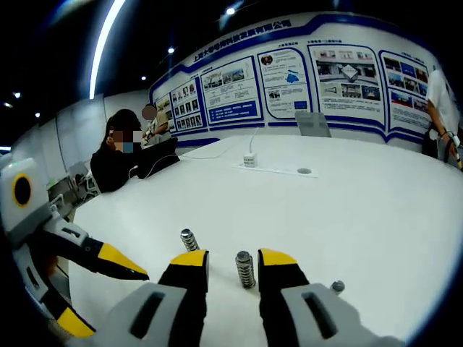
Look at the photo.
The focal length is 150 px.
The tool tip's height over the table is 60mm.
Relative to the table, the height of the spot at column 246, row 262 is 52mm.
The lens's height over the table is 167mm.
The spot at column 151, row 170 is 16mm above the table.
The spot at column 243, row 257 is 57mm above the table.
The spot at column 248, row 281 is 16mm above the table.
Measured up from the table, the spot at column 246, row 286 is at 0mm.
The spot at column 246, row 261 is 55mm above the table.
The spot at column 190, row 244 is 40mm above the table.
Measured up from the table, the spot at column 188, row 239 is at 49mm.
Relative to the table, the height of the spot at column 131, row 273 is 75mm.
